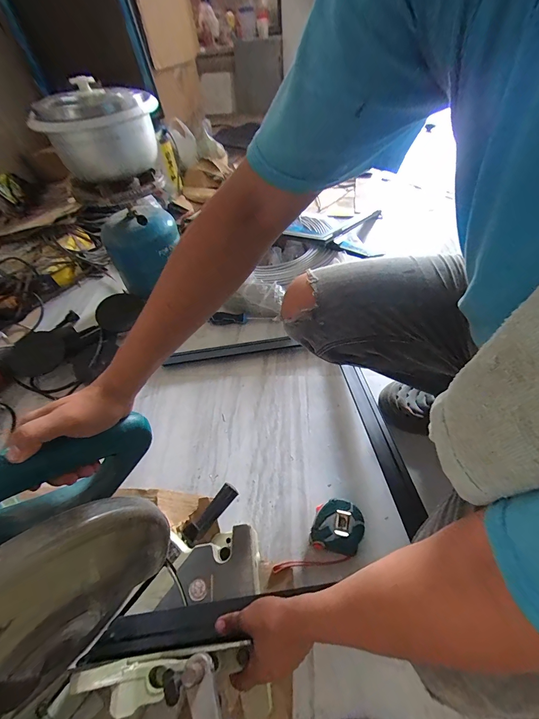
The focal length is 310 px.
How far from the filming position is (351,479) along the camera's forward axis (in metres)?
0.59

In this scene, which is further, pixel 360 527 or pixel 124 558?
pixel 360 527

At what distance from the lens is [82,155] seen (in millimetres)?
690

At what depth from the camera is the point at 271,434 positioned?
2.183 ft

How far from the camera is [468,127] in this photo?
0.685ft

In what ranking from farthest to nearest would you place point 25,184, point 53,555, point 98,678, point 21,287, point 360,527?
point 25,184
point 21,287
point 360,527
point 98,678
point 53,555

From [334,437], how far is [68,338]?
2.389ft

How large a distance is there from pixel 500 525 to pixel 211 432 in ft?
1.84

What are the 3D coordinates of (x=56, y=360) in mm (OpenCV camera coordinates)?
(-542, 3, 791)

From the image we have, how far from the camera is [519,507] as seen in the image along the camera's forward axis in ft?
0.59

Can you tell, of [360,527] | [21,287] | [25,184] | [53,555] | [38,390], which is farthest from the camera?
[25,184]

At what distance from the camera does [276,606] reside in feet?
1.19

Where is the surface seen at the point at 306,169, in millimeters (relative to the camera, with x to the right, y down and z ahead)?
(32, -162, 266)

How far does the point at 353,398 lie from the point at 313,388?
3.68 inches

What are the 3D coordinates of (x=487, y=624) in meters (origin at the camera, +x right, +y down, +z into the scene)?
(0.129, 0.157, 0.185)

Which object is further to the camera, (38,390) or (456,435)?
(38,390)

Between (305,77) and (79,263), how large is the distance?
1062 millimetres

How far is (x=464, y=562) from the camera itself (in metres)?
0.21

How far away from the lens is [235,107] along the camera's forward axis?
6.866 ft

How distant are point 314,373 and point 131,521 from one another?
0.52m

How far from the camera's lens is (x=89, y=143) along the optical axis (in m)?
0.65

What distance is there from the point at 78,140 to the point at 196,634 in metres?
0.88

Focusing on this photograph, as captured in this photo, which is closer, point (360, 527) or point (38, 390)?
point (360, 527)
